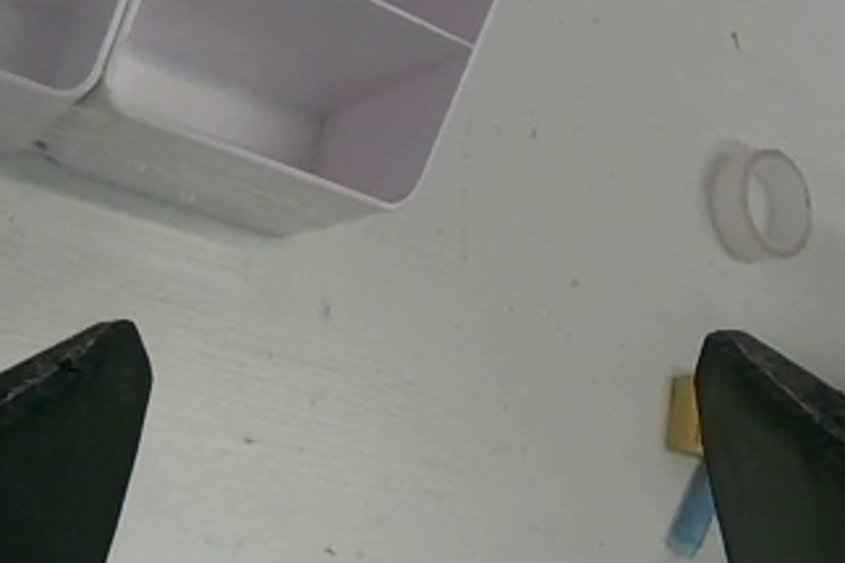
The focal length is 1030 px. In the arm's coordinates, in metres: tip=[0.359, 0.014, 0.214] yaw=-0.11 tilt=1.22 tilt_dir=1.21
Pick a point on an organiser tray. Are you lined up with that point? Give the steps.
Organiser tray: pixel (66, 92)
Going straight down, the gripper lands at: (74, 426)
Gap right in the image ≈ -0.027 m
Gap up in the image ≈ 0.075 m
Image right, in the arm's axes = (cos(yaw), sin(yaw)) = (cos(-0.11), sin(-0.11)) = (0.994, -0.110)
Image up, in the arm's axes = (-sin(yaw), cos(yaw)) = (0.110, 0.994)
Move = gap right × image right + gap up × image up = -0.027 × (0.994, -0.110) + 0.075 × (0.110, 0.994) = (-0.019, 0.078) m
New position = tip + move = (0.359, 0.014) + (-0.019, 0.078) = (0.340, 0.092) m
Length of the move = √((-0.019)² + 0.078²) = 0.080 m
Lined up (within 0.02 m)? 0.080 ≥ 0.02, so no
